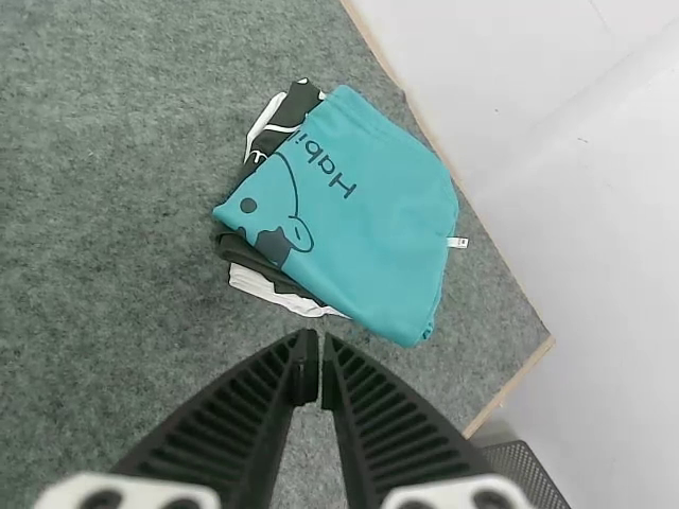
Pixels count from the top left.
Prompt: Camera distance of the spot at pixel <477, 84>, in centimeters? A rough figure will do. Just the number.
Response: 47

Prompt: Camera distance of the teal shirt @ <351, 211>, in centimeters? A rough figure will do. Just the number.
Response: 32

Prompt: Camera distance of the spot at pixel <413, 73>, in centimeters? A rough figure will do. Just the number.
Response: 51

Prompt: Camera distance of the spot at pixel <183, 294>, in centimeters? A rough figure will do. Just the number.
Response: 29

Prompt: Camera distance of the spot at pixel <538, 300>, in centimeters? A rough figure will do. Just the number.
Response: 53

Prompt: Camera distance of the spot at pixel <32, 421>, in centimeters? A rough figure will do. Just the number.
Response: 22

